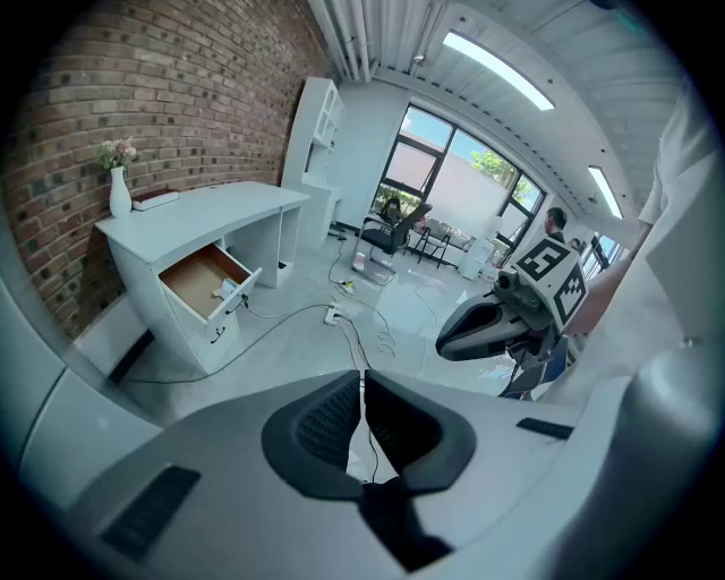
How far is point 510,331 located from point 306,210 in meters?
2.162

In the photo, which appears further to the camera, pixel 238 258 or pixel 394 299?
pixel 394 299

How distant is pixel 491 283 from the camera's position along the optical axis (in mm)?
3255

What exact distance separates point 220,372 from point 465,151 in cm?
429.7

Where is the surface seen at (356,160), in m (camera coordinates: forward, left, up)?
(2.401, 0.117, 2.077)

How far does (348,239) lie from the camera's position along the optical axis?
2779 millimetres

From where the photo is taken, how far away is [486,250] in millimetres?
2821

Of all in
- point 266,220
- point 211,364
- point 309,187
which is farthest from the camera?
point 309,187

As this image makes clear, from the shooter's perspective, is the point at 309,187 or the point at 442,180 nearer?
the point at 309,187

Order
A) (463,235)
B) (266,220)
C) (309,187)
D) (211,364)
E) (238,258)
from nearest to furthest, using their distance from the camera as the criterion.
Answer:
(211,364), (266,220), (238,258), (309,187), (463,235)

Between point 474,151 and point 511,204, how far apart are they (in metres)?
1.351

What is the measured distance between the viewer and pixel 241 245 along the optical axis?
1180 millimetres

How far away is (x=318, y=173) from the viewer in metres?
2.138

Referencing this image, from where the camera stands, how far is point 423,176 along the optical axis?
270.0cm

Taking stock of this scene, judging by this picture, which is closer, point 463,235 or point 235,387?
point 235,387

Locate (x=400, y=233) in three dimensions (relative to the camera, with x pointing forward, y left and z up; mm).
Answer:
(1712, -384, 563)

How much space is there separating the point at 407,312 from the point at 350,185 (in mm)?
2273

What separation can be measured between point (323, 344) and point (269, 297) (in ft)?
2.012

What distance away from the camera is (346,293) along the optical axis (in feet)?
5.484

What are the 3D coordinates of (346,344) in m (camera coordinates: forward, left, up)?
(1.220, 0.128, -0.420)

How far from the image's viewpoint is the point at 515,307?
0.161m

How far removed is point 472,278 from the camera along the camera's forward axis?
3187 millimetres

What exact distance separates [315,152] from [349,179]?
80.4 centimetres
